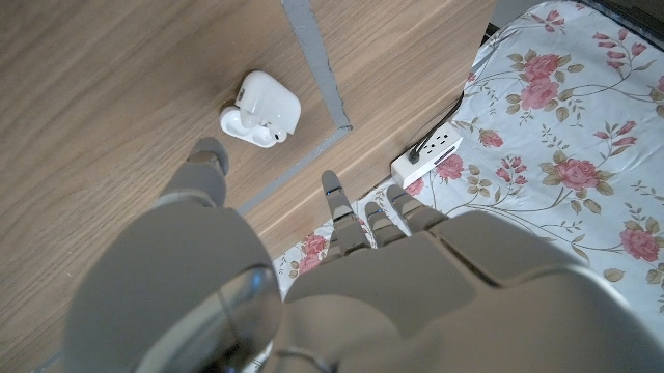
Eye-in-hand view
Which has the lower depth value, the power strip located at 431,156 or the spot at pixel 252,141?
That's the spot at pixel 252,141.
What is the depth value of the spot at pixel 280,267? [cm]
Around 56.4cm.
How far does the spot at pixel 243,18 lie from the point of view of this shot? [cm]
Its depth is about 14.5cm.
